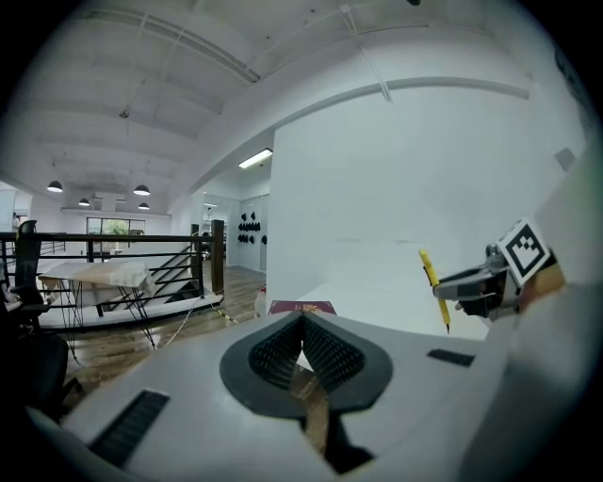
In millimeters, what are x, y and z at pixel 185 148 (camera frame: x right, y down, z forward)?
(-3508, -2793, 3117)

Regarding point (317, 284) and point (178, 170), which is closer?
point (317, 284)

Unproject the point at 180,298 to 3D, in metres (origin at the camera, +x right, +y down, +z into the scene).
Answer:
(-2.208, 1.063, 2.025)

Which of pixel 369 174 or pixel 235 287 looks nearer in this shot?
pixel 369 174

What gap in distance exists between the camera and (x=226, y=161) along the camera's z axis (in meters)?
1.85

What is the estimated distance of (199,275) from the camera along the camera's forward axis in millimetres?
1787

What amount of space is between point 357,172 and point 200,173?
9.824 feet

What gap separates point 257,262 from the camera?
14.291 ft

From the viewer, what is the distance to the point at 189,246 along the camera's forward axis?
259.7 cm

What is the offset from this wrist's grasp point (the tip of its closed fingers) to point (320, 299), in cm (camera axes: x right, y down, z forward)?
(8.3, 23.0, 53.7)

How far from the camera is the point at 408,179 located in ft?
2.12

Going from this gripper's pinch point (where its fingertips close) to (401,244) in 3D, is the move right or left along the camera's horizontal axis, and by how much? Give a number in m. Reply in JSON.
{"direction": "right", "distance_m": 0.530}

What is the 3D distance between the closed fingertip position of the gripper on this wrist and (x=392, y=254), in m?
0.77

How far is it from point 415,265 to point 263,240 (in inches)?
157.02

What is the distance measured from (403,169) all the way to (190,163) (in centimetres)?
458.9

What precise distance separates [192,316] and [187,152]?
4746 millimetres

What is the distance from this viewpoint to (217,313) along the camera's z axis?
1669 millimetres

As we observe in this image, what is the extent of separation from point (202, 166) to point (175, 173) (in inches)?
130.93

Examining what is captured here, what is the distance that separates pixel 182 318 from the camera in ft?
4.51

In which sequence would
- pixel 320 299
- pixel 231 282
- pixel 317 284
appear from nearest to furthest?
1. pixel 320 299
2. pixel 317 284
3. pixel 231 282

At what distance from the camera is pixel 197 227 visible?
2863 mm

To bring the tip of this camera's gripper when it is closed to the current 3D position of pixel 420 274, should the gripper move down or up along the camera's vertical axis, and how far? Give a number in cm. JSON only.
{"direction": "down", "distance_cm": 12.5}

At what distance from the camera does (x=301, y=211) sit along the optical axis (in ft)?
3.40

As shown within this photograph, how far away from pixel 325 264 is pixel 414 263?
524mm

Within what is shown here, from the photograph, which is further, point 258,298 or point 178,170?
point 178,170

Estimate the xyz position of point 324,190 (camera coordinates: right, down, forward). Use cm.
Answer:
(15.5, -34.2, 93.1)

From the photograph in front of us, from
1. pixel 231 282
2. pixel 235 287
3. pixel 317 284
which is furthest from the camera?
pixel 231 282
